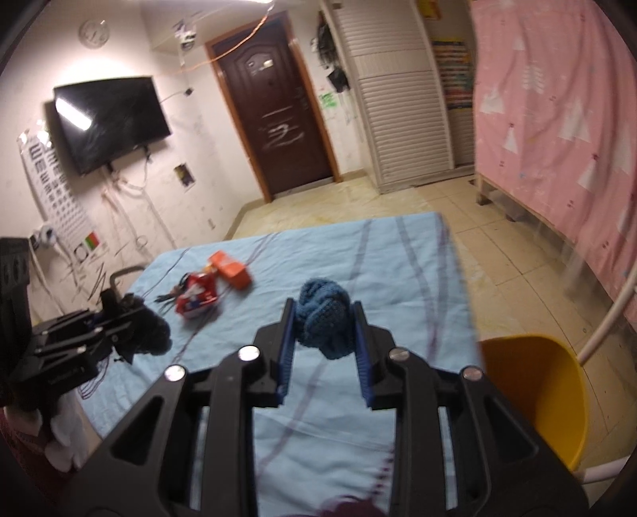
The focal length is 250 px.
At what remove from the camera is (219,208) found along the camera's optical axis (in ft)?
7.222

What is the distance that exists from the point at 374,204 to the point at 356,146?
84.0 cm

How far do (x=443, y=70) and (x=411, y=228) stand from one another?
2.126 meters

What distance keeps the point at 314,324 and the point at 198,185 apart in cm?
217.9

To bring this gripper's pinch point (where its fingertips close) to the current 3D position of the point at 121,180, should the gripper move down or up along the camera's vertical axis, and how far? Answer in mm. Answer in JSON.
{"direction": "up", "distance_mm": 439}

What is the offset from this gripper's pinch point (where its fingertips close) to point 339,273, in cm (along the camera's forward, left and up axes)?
(13.8, -1.7, 1.1)

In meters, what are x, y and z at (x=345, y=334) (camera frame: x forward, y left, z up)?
(0.105, -0.010, -0.037)

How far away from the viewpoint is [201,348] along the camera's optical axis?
23.0 centimetres

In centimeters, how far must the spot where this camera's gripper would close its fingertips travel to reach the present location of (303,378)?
8.2

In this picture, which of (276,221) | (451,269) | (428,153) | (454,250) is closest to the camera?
(451,269)

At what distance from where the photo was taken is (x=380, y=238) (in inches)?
11.69

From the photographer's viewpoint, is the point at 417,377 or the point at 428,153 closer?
the point at 417,377

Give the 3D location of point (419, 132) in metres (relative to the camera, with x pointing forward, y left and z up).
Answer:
(1.784, -0.811, 0.995)

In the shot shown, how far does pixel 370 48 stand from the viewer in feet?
4.549

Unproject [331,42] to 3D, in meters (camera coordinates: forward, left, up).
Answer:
(1.399, -0.065, 1.622)

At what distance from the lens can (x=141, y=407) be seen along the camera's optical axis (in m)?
0.045

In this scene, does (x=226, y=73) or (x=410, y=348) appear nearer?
(x=410, y=348)

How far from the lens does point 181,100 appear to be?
1708 millimetres

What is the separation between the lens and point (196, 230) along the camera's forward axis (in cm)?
175.4

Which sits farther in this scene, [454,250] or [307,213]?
[307,213]

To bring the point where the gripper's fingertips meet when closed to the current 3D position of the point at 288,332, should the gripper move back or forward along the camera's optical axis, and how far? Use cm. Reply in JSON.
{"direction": "back", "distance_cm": 3.7}

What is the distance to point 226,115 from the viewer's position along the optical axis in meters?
2.166

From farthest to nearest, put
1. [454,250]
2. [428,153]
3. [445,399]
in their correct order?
[428,153], [454,250], [445,399]

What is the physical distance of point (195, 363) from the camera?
0.213m

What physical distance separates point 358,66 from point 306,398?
6.681 ft

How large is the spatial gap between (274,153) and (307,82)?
87.4 cm

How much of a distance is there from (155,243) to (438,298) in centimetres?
154.8
